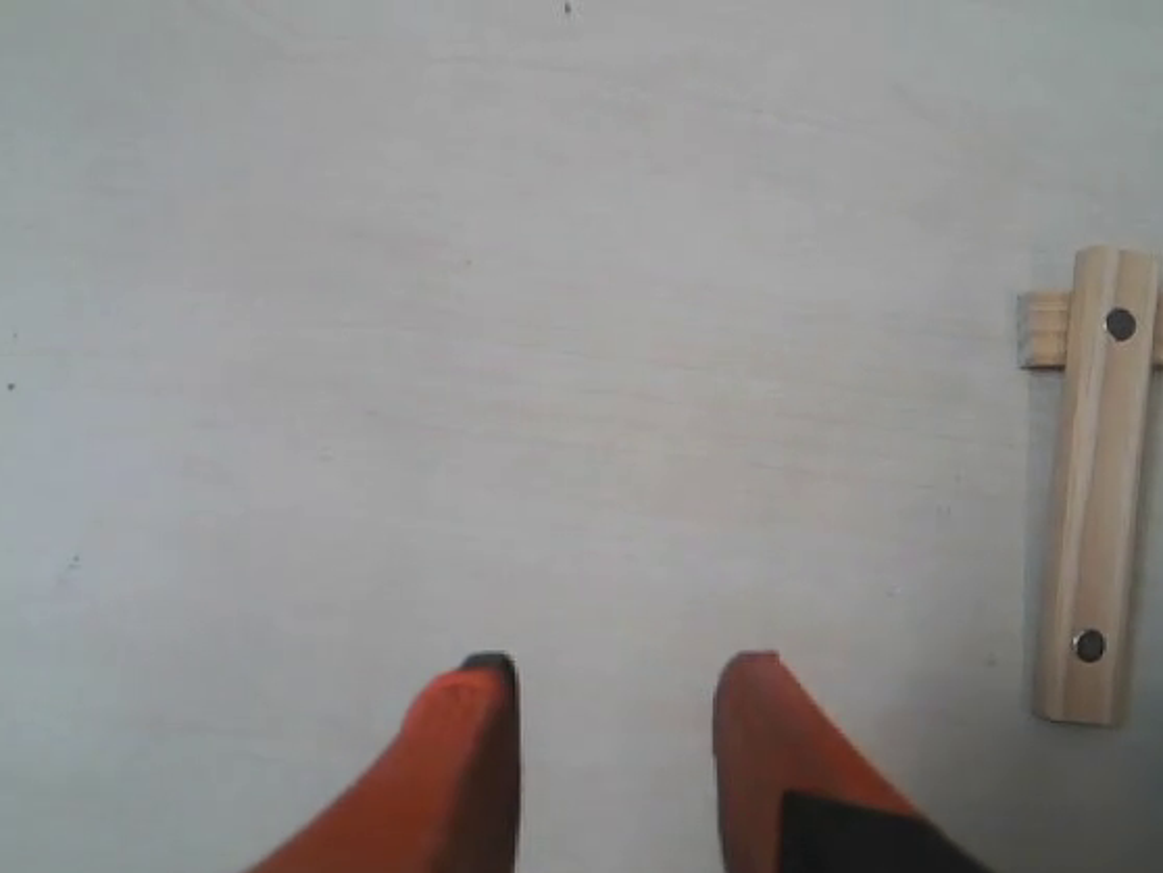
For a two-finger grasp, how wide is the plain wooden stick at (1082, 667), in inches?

0.7 in

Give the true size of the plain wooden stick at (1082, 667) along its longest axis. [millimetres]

110 mm

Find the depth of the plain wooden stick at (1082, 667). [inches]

9.3 in

